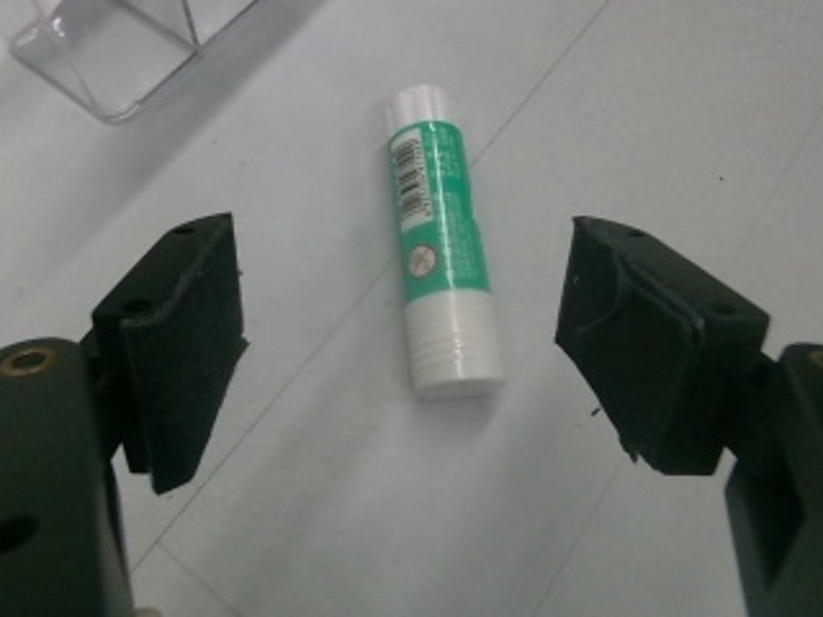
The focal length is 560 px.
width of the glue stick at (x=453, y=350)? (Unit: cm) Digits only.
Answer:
2
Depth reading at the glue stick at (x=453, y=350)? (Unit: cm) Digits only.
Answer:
15
